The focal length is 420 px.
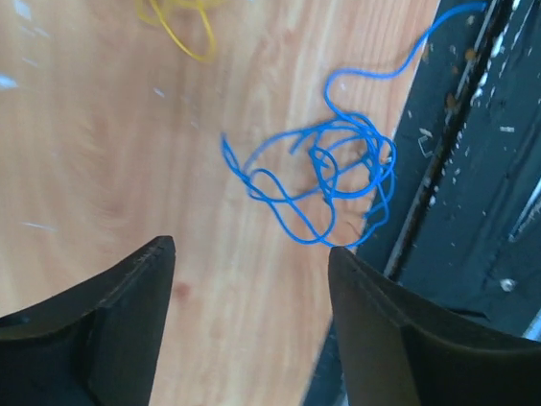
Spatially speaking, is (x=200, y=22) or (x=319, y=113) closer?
(x=200, y=22)

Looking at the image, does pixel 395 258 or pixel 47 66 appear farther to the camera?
pixel 395 258

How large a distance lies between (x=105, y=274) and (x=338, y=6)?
0.589ft

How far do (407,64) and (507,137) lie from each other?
0.08 metres

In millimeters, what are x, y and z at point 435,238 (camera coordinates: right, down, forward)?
(112, 24, 289)

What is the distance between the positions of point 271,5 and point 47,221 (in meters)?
0.19

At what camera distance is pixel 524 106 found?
0.25m

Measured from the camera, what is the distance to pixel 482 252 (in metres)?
0.29

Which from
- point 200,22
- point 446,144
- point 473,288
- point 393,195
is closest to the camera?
point 200,22

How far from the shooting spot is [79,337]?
2.70 inches

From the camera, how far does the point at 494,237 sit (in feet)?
0.95

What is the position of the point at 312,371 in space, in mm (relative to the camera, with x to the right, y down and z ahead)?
(34, 141, 349)

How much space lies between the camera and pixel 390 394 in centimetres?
8.1

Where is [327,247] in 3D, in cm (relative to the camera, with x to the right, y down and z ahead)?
(3.9, 3.0, 28.7)

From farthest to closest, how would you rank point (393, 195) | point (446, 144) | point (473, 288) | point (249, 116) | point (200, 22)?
point (473, 288)
point (393, 195)
point (446, 144)
point (249, 116)
point (200, 22)

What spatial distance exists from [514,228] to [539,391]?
275mm

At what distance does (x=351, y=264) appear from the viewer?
119 millimetres

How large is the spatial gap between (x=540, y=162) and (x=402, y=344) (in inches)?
9.53

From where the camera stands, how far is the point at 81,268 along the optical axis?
0.925 ft

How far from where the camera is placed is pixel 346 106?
0.785 feet

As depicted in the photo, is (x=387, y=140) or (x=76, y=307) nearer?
(x=76, y=307)

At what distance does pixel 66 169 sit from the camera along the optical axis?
0.808ft
